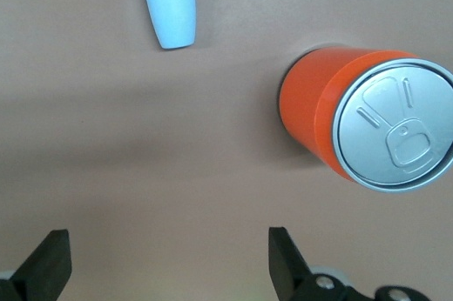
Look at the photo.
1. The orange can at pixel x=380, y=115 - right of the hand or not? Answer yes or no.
Yes.
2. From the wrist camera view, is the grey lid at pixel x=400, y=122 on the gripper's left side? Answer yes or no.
No.
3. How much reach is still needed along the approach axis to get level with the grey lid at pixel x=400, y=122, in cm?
Something like 23.3 cm.
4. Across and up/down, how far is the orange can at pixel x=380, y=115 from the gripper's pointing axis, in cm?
The gripper should go 23.4 cm to the right and 2.7 cm up.
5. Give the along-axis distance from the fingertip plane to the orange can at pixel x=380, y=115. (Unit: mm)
Looks like 233 mm.
